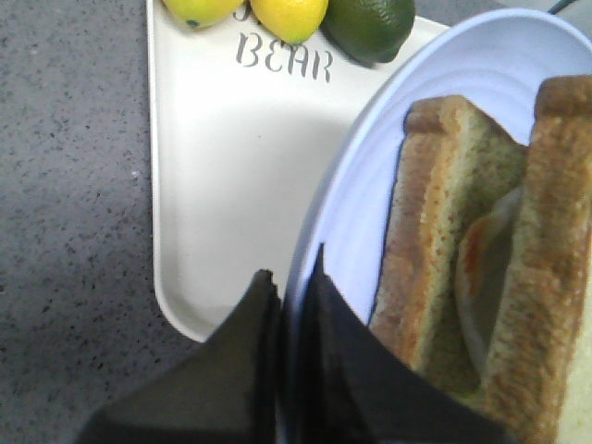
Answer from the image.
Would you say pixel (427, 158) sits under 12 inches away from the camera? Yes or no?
yes

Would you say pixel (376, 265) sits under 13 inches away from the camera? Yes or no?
yes

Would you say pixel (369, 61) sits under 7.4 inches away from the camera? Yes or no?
no

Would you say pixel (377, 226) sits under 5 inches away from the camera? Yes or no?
no

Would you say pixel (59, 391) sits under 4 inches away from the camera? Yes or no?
no

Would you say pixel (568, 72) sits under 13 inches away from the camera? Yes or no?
yes

